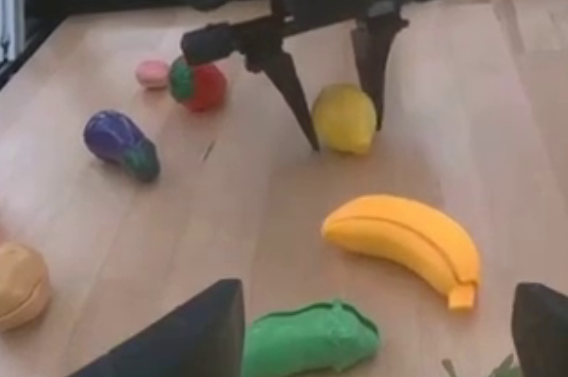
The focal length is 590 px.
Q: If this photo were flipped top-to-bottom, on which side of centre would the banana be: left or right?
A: right
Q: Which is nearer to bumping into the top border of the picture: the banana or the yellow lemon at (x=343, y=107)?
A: the yellow lemon
